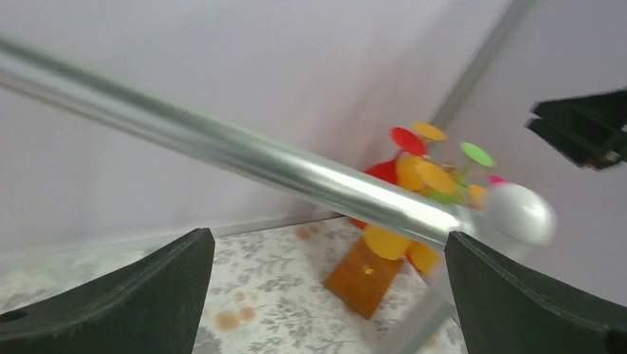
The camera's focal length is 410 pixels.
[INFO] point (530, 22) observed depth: 33.2 inches
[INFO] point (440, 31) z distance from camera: 31.5 inches
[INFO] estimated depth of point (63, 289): 25.3 inches
